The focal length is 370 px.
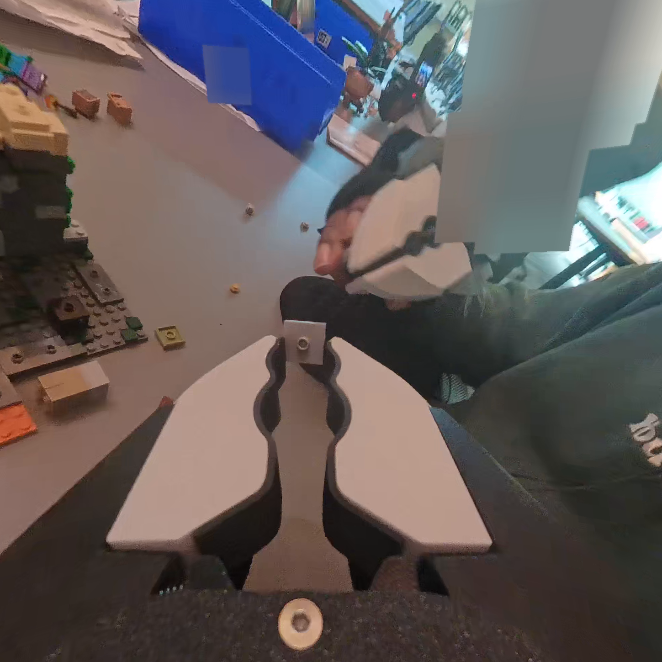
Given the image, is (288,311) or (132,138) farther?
(132,138)

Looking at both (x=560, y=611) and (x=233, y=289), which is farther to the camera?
(x=233, y=289)

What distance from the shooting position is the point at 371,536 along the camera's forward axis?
6.4 cm

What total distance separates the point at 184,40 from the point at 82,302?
49.5cm

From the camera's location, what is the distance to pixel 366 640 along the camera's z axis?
44mm

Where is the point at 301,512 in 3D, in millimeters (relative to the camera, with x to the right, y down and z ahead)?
(-20, 120, 226)

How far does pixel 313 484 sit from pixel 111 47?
1.751ft

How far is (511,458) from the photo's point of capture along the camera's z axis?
29.5 centimetres

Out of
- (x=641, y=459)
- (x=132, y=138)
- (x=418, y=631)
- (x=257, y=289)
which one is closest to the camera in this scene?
(x=418, y=631)

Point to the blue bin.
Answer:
(229, 64)

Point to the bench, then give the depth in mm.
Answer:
[162,225], 325 mm

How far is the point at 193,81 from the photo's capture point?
1.824 feet

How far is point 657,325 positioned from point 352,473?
1.076 feet

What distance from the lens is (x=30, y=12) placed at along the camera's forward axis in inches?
15.24

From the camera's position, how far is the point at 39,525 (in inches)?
2.25

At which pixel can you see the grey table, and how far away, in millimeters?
(200, 235), 345 millimeters

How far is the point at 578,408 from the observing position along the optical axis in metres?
0.289

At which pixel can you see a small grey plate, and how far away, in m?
(304, 341), 0.138 m

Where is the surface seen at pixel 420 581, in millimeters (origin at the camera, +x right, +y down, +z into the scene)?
(15, 43, 59)

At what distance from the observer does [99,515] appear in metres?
0.060
